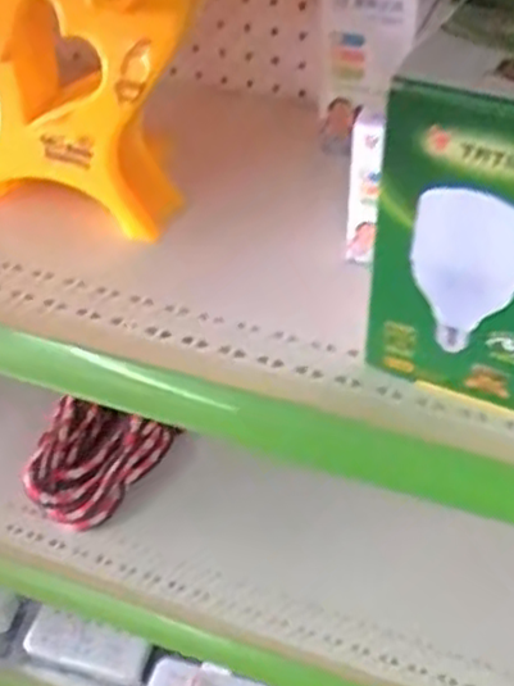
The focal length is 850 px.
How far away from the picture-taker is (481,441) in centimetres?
48.2

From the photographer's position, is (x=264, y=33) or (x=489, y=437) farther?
(x=264, y=33)

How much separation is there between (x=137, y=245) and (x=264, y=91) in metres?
0.244

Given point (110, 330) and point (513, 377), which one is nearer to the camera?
point (513, 377)

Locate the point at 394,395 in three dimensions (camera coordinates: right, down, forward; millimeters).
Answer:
(79, 30, 487)

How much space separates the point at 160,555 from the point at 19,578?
13.7 centimetres

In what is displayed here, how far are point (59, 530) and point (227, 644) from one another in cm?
19.3

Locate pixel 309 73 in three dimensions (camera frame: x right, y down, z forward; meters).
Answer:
(0.046, -0.232, 0.745)

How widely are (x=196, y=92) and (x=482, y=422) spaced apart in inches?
17.96

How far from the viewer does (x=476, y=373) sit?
1.525 ft

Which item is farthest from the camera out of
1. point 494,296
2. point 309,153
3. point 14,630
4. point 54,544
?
point 14,630

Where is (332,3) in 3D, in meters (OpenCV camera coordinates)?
(0.053, -0.235, 0.601)

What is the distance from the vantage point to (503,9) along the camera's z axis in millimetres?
425

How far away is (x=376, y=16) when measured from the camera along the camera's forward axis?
0.605m

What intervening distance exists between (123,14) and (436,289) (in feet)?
0.895

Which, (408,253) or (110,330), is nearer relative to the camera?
(408,253)

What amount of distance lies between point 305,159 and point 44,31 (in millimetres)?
220

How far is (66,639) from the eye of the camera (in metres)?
1.018

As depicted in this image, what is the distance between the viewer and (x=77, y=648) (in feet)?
3.344

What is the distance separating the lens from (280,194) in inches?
27.53

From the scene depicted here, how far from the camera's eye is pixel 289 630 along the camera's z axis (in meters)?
0.727

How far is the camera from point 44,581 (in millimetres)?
787

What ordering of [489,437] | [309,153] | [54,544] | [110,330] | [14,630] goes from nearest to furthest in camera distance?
[489,437] < [110,330] < [309,153] < [54,544] < [14,630]
